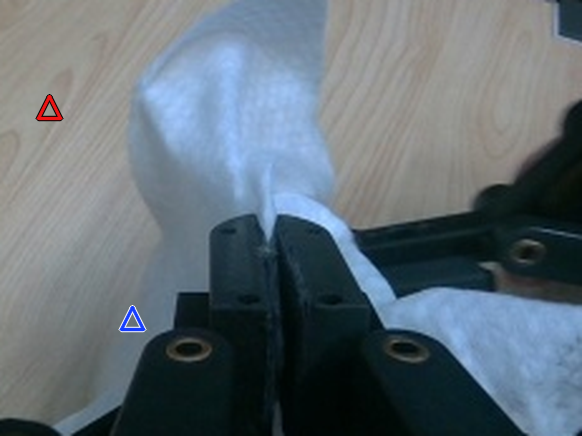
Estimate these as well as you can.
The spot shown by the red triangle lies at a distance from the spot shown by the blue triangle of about 12 cm.
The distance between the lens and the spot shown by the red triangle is 26 cm.
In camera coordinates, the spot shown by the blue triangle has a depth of 21 cm.
